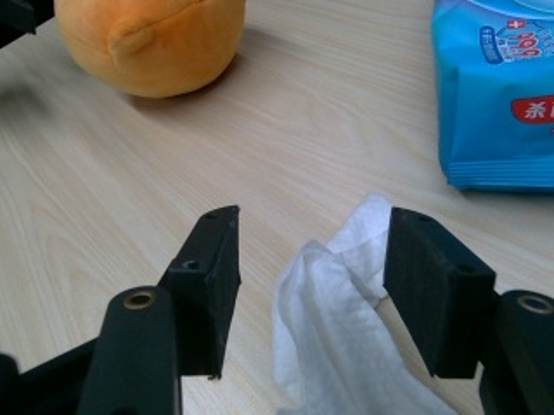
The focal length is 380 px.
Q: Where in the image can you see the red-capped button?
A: not found
Q: Locate the crumpled wipe with one point.
A: 329,329
Q: Of the spot at pixel 289,149 and the spot at pixel 508,134, which has the smaller depth?
A: the spot at pixel 508,134
